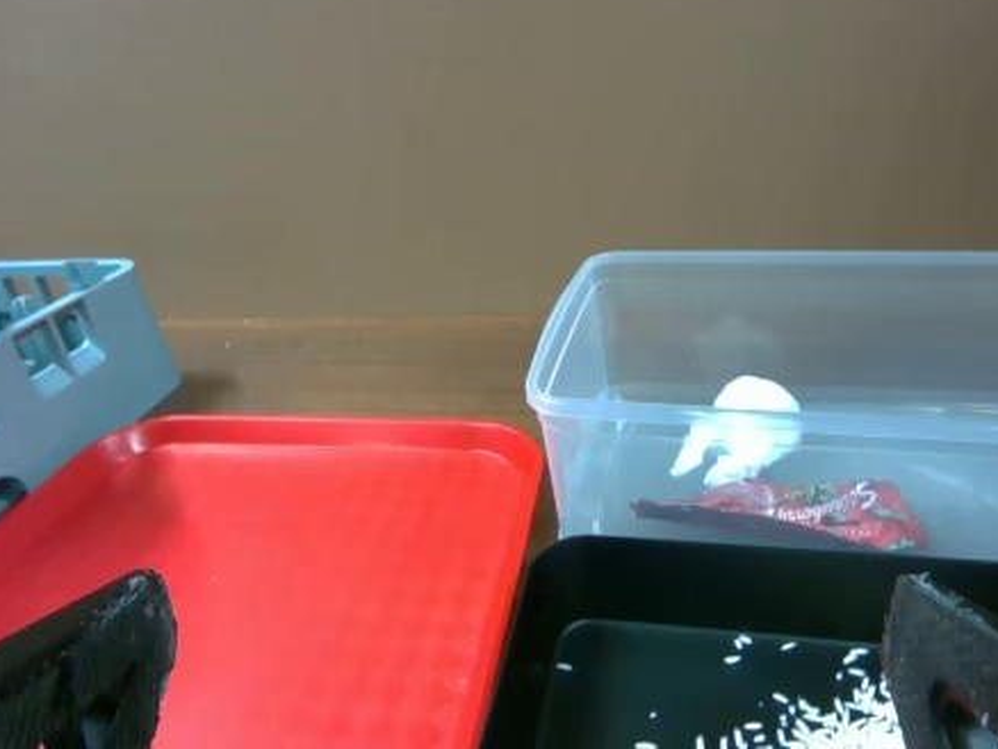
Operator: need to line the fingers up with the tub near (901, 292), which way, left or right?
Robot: Right.
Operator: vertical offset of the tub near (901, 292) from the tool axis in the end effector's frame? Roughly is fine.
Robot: Down: 8 cm.
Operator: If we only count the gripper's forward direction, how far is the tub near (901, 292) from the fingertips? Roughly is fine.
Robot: ~32 cm.
